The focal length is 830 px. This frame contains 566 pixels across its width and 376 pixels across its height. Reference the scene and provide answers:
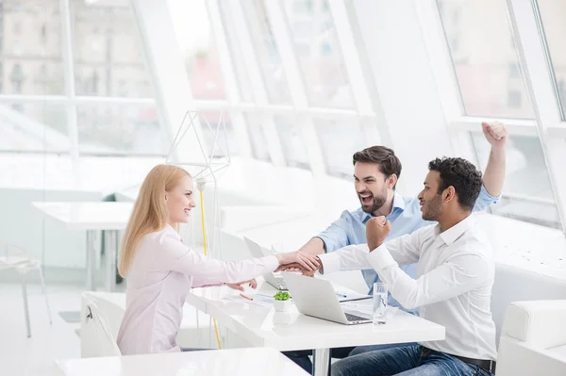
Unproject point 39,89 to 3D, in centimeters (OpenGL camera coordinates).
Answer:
(-191, 78, -653)

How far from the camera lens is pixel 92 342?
2846mm

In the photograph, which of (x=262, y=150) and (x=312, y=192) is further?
(x=262, y=150)

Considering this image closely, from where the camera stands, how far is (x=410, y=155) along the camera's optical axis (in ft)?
17.5

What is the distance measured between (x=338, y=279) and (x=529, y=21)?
1721 mm

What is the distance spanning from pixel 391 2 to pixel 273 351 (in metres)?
3.15

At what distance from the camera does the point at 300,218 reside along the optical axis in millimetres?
5961

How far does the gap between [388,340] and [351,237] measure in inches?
45.8

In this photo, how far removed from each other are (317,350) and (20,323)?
350 cm

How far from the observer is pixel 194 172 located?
834cm

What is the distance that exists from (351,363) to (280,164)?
256 inches

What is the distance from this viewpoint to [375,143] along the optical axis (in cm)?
709

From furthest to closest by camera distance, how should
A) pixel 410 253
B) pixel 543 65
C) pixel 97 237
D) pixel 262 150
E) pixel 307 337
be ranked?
1. pixel 262 150
2. pixel 97 237
3. pixel 543 65
4. pixel 410 253
5. pixel 307 337

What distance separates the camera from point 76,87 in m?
7.40

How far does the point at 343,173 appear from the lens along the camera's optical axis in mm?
8258

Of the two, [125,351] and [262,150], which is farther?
[262,150]

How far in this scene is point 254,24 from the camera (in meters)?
9.61

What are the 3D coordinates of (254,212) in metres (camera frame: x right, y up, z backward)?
(-0.20, -0.17, -5.86)

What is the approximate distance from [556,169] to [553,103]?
0.38 meters

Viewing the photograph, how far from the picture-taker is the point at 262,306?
10.1 ft

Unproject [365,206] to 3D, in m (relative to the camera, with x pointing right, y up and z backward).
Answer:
(0.36, -0.08, -3.65)

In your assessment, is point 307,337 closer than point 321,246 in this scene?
Yes

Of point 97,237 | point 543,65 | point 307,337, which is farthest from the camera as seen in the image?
point 97,237
